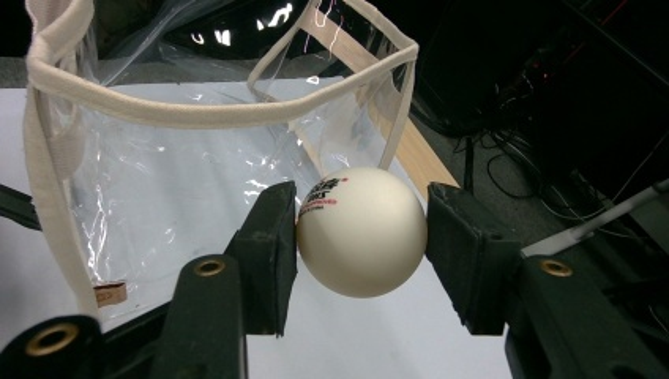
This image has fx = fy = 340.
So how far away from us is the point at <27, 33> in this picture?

Somewhere near 37.6 in.

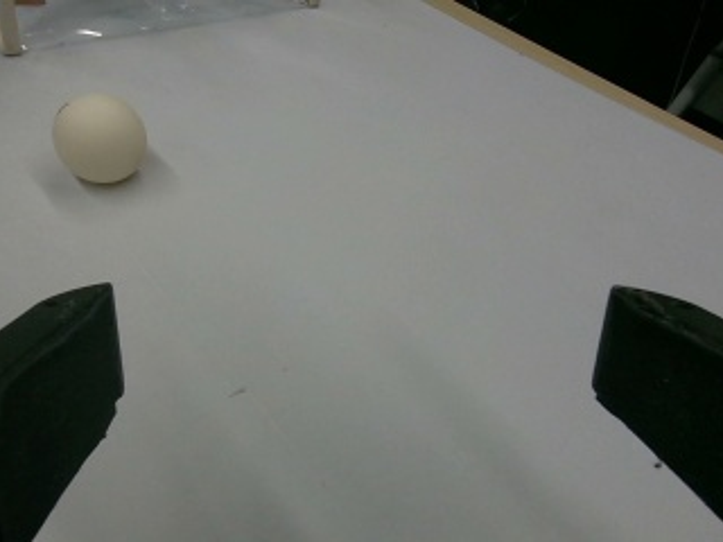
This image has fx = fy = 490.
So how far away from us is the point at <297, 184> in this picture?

Somewhere near 9.9 in.

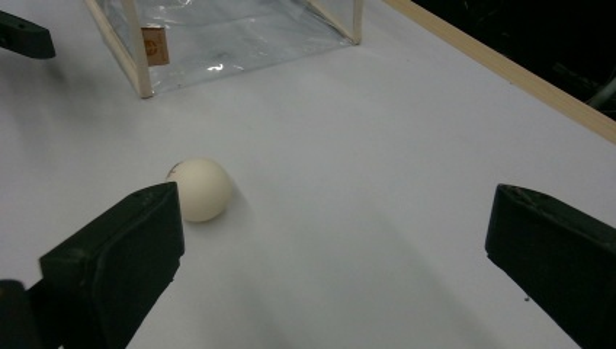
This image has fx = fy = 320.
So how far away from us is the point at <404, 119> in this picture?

Somewhere near 11.6 in.

